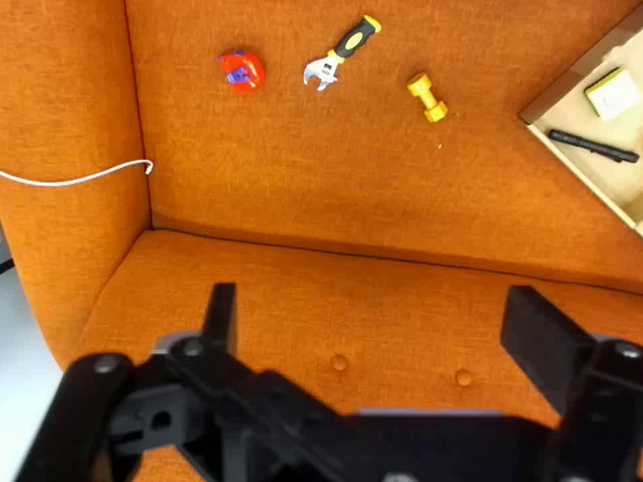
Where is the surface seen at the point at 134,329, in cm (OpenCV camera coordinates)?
(-30.2, 14.4, 77.1)

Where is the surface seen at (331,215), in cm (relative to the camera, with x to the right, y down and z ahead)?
(1.6, -4.5, 88.3)

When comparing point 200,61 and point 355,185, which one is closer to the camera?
point 200,61

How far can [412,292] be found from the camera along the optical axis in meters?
0.85

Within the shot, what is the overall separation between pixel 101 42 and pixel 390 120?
454mm

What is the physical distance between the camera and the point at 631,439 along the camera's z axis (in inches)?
3.39

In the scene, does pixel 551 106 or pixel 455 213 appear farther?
pixel 455 213

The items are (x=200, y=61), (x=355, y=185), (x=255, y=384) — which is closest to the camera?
(x=255, y=384)

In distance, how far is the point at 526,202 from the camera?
831mm

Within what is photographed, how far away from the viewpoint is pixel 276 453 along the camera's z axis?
0.275 ft

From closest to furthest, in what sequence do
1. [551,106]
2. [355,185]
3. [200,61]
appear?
1. [551,106]
2. [200,61]
3. [355,185]

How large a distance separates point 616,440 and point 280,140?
30.40 inches

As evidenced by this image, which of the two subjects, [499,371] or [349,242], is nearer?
[499,371]

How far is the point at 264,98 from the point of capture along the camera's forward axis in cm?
78.8

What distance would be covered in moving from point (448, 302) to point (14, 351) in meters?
0.96

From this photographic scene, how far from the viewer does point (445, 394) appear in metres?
0.72

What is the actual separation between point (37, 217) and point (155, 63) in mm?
329

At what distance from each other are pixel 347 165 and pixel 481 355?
0.37 metres

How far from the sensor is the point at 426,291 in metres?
0.85

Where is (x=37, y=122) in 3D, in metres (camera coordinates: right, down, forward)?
(-0.433, -0.182, 0.719)

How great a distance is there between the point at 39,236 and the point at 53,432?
865 millimetres

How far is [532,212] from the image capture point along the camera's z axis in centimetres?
83.9

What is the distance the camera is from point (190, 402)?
0.363 ft
